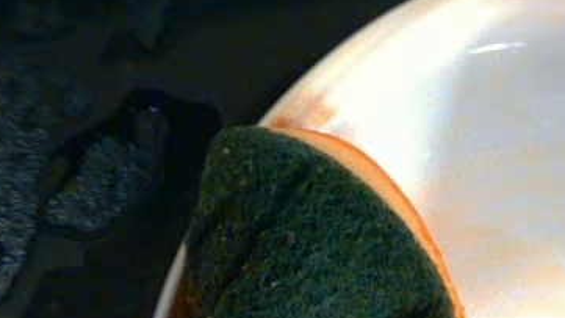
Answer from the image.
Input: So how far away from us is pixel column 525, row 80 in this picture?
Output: It's 12.4 centimeters away.
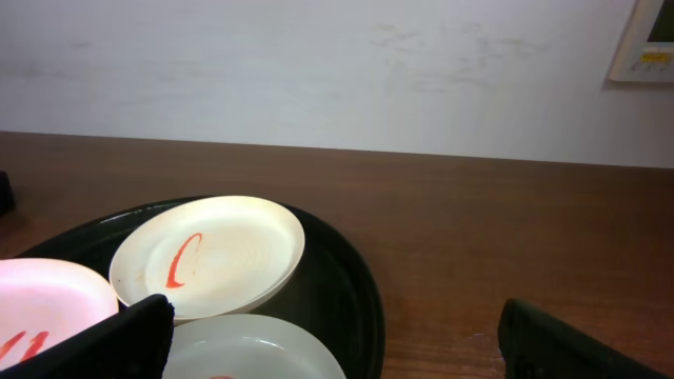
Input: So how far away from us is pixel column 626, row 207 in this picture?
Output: It's 46.4 centimeters away.
